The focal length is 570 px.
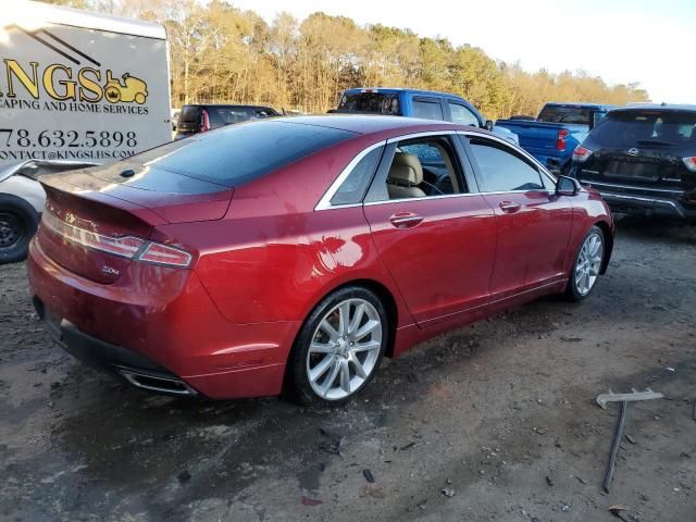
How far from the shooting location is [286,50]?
1635 inches

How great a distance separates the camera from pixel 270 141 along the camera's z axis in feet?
10.7

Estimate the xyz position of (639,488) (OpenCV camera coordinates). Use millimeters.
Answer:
(1343, 1048, 2625)

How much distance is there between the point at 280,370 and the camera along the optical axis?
2.80 meters

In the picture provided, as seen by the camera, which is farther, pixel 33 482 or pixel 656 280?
pixel 656 280

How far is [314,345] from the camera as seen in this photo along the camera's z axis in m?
2.96

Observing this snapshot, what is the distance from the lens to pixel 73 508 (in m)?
2.30

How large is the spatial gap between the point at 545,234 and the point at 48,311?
3.38 meters

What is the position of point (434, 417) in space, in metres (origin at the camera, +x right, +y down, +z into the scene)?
(0.48, 0.86, 3.14)

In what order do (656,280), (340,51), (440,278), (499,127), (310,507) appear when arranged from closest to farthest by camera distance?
(310,507)
(440,278)
(656,280)
(499,127)
(340,51)

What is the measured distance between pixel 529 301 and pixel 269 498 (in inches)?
115

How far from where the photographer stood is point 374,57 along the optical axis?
4428 centimetres

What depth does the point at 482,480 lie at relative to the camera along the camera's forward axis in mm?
2627

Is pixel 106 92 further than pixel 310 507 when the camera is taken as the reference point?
Yes

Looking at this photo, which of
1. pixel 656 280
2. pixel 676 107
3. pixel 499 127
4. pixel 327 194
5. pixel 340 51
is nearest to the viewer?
pixel 327 194

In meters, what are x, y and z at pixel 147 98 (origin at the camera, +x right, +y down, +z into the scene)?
(-2.95, -2.39, 8.40)

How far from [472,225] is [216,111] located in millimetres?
12153

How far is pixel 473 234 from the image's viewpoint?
3.66m

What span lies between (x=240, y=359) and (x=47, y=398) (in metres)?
1.27

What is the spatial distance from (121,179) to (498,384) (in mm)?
2501

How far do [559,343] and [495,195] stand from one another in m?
1.26

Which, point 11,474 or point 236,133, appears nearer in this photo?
point 11,474

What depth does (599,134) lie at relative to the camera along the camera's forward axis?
812 cm
